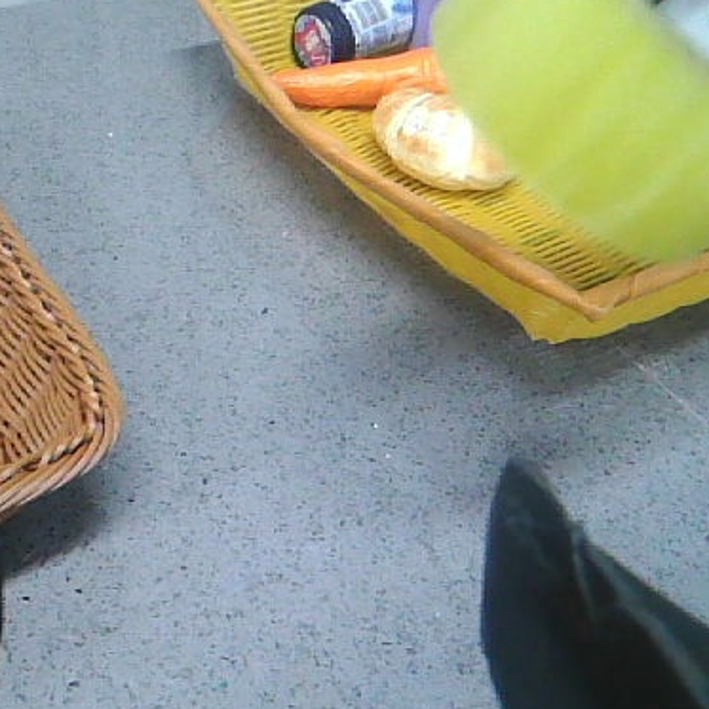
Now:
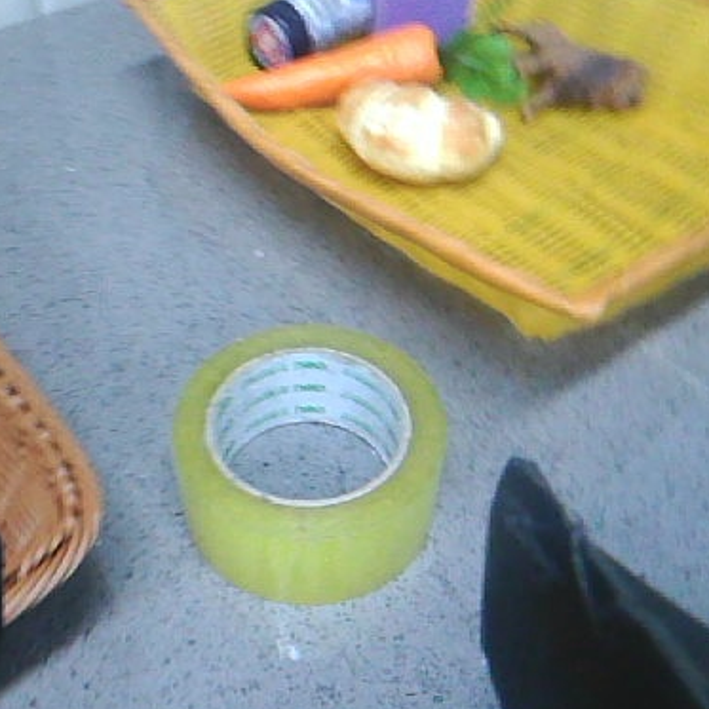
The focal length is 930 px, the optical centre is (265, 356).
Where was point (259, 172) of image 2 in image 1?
[292, 161]
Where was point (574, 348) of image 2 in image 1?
[576, 360]
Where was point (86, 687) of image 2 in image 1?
[79, 591]
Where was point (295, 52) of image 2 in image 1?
[337, 53]
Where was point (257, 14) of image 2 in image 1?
[304, 13]
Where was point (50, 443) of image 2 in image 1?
[79, 356]
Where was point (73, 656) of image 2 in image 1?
[69, 563]
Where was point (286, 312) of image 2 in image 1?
[304, 289]
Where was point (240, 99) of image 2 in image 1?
[282, 88]
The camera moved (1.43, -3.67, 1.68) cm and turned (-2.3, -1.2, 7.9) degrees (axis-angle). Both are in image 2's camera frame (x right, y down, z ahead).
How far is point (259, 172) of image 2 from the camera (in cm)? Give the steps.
In image 1: (292, 161)
Lens distortion: small
Corrected for the turn = (292, 161) rotated by (2.3, 1.2, -7.9) degrees = (282, 118)
Parallax in y = 118 - 172 = -54 px
Pixels from centre = 118 - 356 = -238 px
Depth = (focal length * move down - pixels from centre * move ahead) / parallax = (930 * (-3.67) - (-238) * 1.68) / (-54) = (-3413.1 - (-399.84)) / (-54) = -3013.26 / (-54) = 55.8 cm
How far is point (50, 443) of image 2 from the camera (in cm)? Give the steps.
In image 1: (79, 356)
Lens distortion: small
Corrected for the turn = (79, 356) rotated by (2.3, 1.2, -7.9) degrees = (98, 343)
Parallax in y = 343 - 443 = -100 px
Pixels from centre = 343 - 356 = -13 px
Depth = (focal length * move down - pixels from centre * move ahead) / parallax = (930 * (-3.67) - (-13) * 1.68) / (-100) = (-3413.1 - (-21.84)) / (-100) = -3391.26 / (-100) = 33.9 cm
